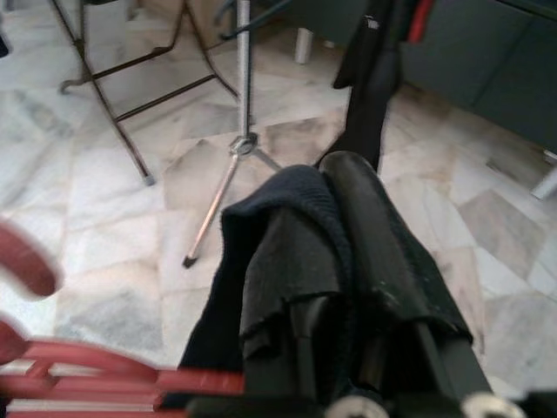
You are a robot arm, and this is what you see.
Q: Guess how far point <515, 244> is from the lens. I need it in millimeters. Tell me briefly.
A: Measured from the camera, point <515, 244> is 1126 millimeters away.
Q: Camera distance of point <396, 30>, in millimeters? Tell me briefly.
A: The z-distance from the camera to point <396, 30> is 473 millimeters.
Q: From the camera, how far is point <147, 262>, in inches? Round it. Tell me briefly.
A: The distance from the camera to point <147, 262> is 38 inches.
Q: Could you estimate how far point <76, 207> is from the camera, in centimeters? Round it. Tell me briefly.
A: Relative to the camera, point <76, 207> sits at a depth of 105 centimeters.
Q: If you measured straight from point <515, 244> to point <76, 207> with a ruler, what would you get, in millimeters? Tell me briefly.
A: In the real scene, point <515, 244> and point <76, 207> are separated by 1369 millimeters, point to point.
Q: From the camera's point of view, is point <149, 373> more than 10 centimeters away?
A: yes
